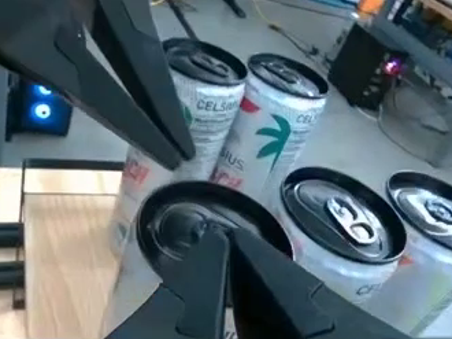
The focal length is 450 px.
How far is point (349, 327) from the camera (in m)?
0.061
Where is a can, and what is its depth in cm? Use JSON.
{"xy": [343, 225], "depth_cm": 17.0}
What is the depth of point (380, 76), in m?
3.111
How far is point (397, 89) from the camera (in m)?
3.377
